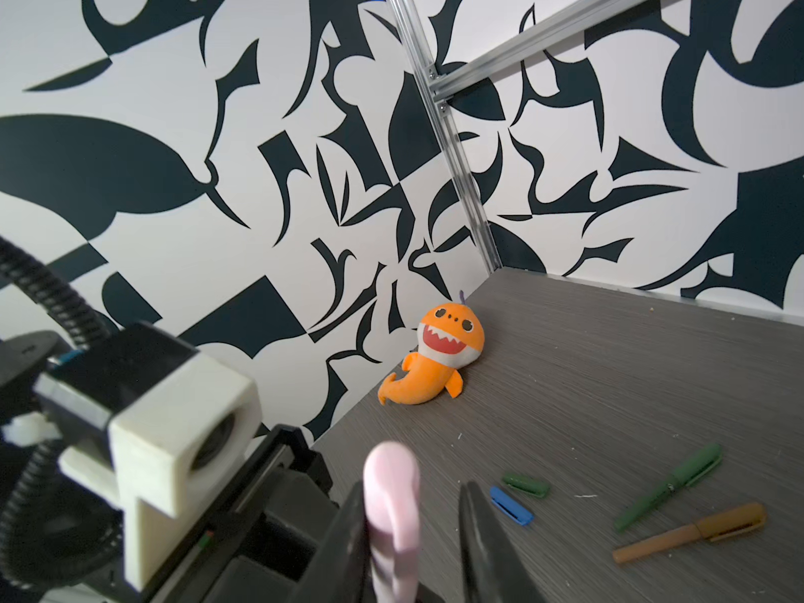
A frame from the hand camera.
A cursor meant for the orange-brown pen @ (742, 520) was placed on the pink-white pen @ (391, 470) by mistake. Which direction, as seen in this photo, corrects it: left or right?
Answer:
right
To tow the green pen @ (696, 468) farther from the pink-white pen @ (391, 470), which way should the robot drag it, left or right?
Answer:
right
Would the pink-white pen @ (391, 470) take up more of the picture if it were relocated to the green pen @ (696, 468)'s position?
Answer:
no
In a top-bottom mirrored copy of this photo, which side shows the green pen @ (696, 468), right or left?
Answer:
right
Adding atmospheric haze in post, where far objects fade toward gray, which of the orange-brown pen @ (742, 520) or the pink-white pen @ (391, 470) would fade more toward gray?
Answer:
the orange-brown pen
